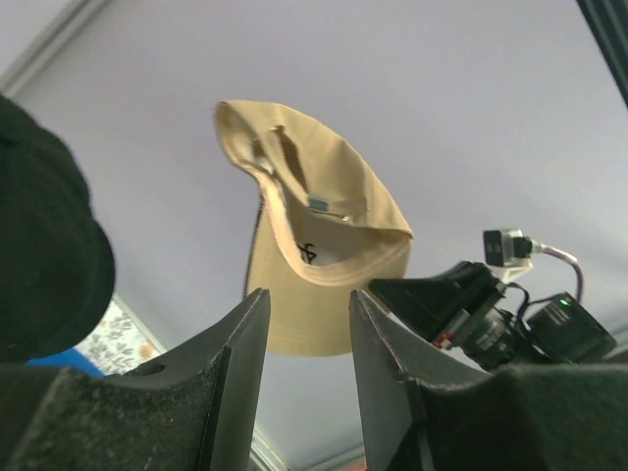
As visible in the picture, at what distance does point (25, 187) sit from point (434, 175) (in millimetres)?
612

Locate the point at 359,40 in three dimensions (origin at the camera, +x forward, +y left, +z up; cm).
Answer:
(61.5, -7.2, 32.5)

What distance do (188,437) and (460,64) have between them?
2.230 feet

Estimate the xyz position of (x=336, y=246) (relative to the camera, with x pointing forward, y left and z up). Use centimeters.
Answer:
(40.8, -2.2, -0.7)

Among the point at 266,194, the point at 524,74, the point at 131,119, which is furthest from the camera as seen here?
the point at 131,119

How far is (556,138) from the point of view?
24.48 inches

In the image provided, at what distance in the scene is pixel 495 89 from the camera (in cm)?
60.9

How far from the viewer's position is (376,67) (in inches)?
24.60

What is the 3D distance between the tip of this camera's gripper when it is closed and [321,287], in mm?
225

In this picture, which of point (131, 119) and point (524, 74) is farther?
point (131, 119)

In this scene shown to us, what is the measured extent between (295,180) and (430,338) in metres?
0.219

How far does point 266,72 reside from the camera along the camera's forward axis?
2.139 feet

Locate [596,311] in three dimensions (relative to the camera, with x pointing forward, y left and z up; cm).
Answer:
(71.8, -53.6, -13.6)

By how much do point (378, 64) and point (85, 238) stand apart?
0.554 metres

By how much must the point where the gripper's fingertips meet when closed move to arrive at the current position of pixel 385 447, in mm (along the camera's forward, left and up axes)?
(-75, -18, -22)

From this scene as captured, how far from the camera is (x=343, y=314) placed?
15.53 inches

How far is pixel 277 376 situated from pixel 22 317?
720 mm

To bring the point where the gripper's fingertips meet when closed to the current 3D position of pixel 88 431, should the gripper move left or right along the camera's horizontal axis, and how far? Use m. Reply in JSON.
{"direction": "left", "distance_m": 0.019}

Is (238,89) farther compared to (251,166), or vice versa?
(238,89)

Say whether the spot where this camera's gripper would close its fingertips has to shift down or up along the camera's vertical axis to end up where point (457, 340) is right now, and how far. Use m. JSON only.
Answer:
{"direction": "down", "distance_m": 0.087}

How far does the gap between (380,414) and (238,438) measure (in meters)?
0.036

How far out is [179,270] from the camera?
0.792 metres

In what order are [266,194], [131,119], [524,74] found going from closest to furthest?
[266,194], [524,74], [131,119]

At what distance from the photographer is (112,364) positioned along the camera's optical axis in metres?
0.673

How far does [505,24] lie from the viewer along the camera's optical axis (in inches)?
22.68

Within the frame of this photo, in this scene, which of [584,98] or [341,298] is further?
[584,98]

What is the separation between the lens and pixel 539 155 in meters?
0.635
